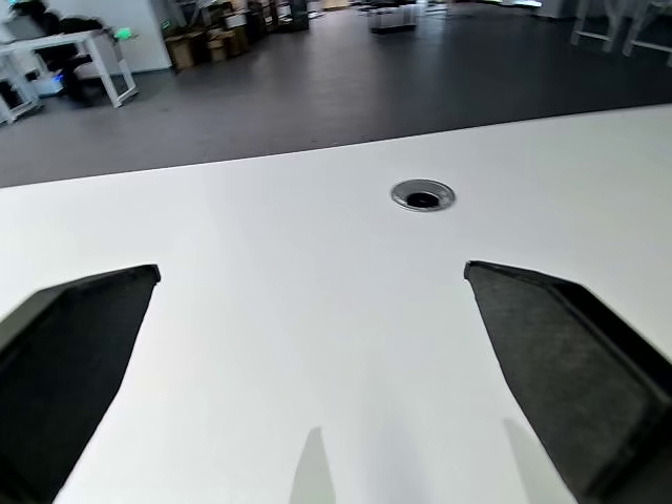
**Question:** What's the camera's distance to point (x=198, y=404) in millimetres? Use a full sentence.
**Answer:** The depth of point (x=198, y=404) is 177 millimeters.

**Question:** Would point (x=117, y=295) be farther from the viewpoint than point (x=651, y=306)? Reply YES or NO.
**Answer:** NO.

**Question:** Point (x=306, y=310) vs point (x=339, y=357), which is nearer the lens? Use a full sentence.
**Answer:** Comparing how far point (x=306, y=310) and point (x=339, y=357) are from the camera, the nearer is point (x=339, y=357).

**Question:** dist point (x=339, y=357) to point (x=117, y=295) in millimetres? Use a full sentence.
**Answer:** The segment joining point (x=339, y=357) and point (x=117, y=295) has a length of 134 millimeters.

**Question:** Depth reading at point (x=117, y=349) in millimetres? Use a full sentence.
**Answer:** The camera is separated from point (x=117, y=349) by 81 millimeters.

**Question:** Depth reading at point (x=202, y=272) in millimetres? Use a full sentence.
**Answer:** The z-distance from the camera to point (x=202, y=272) is 264 millimeters.

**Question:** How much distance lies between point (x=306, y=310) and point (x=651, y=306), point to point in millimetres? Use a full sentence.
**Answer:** Point (x=306, y=310) and point (x=651, y=306) sit about 223 millimeters from each other.

